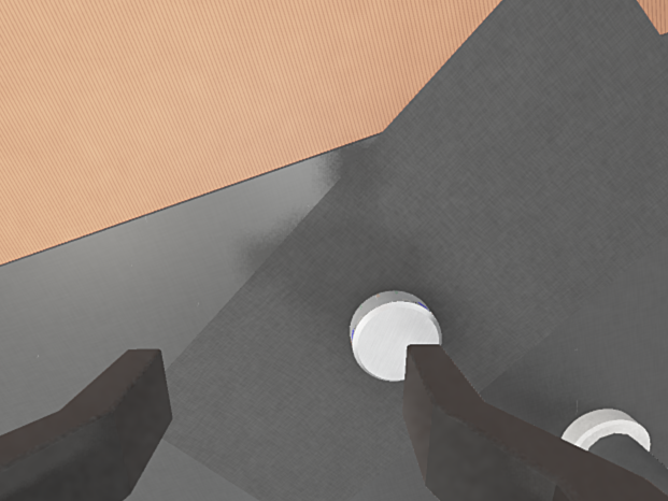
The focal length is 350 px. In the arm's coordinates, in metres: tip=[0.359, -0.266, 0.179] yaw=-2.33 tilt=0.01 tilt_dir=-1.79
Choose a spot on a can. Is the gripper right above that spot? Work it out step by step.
Can: at (391, 332)
Going straight down, the gripper lands at: (307, 222)
Error right in the image: about 0.075 m
Error up in the image: about -0.098 m
Image right, in the arm's axes = (cos(yaw), sin(yaw)) = (cos(-2.33), sin(-2.33)) = (-0.688, -0.725)
Image up, in the arm's axes = (-sin(yaw), cos(yaw)) = (0.725, -0.688)
Move = error right * image right + error up * image up = 0.075 * (-0.688, -0.725) + (-0.098) * (0.725, -0.688) = (-0.123, 0.013) m
Target = tip + move = (0.359, -0.266) + (-0.123, 0.013) = (0.236, -0.253) m
Distance to move = sqrt((-0.123)^2 + 0.013^2) = 0.124 m
Lined up (within 0.02 m)? 0.124 >= 0.02, so no
